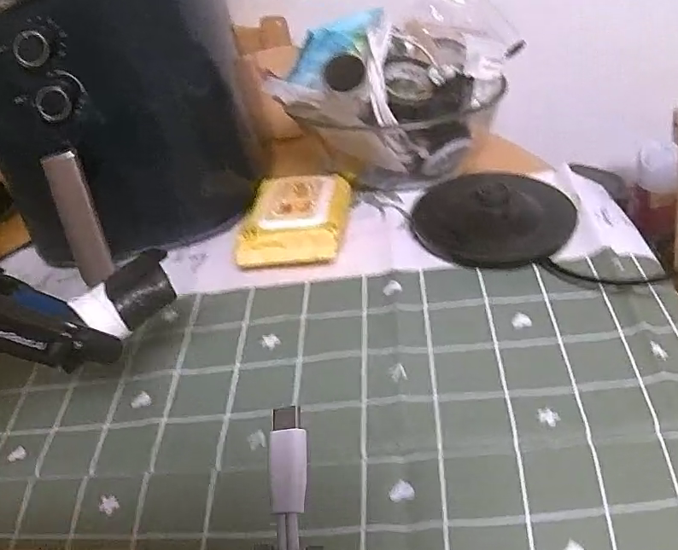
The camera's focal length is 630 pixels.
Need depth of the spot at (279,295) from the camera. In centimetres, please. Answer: 54.4 centimeters
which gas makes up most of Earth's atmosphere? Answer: nitrogen
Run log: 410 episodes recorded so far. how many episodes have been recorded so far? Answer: 410 episodes
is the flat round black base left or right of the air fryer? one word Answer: Right
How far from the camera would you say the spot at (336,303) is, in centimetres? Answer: 52.2 centimeters
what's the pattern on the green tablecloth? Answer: white grid lines with small hearts and flowers
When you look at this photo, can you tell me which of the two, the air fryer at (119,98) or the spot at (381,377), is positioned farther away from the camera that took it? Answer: the air fryer at (119,98)
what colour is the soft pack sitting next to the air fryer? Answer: The pack is yellow.
